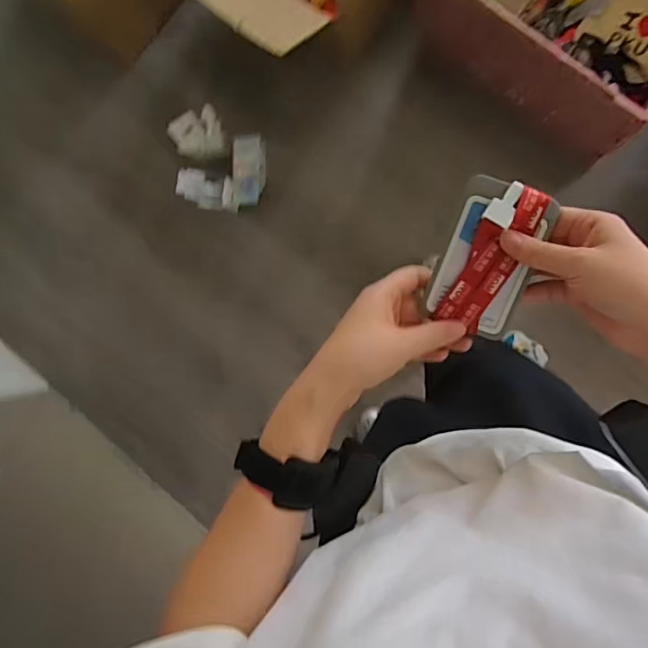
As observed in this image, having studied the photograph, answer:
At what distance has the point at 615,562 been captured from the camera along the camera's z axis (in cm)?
24.4

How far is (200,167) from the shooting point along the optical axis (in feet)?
4.343

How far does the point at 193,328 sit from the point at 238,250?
24.4 cm

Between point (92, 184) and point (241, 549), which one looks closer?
point (241, 549)

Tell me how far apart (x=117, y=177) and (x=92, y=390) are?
587mm

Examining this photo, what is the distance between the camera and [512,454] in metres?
0.402

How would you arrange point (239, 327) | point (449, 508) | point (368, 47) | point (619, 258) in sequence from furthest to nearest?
point (239, 327) → point (368, 47) → point (449, 508) → point (619, 258)

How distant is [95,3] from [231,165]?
19.50 inches

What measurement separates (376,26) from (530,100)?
400 millimetres

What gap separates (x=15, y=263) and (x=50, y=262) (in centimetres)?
10.9

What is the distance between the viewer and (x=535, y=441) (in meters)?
0.420

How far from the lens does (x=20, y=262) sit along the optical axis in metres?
1.475

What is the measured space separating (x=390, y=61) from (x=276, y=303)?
66.7 centimetres

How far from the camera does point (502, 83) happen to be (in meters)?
1.229

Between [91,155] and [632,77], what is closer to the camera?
[632,77]

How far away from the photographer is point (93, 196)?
4.776 feet

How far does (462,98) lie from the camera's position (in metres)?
1.283

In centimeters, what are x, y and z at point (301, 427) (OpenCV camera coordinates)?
(-1.6, 7.0, 35.8)

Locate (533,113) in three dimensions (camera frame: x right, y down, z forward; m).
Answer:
(0.485, -0.487, 1.215)

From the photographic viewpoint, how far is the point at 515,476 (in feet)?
1.160

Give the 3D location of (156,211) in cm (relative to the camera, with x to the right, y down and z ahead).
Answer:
(-45.0, -30.3, 141.3)

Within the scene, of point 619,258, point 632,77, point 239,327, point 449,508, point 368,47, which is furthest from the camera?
point 239,327
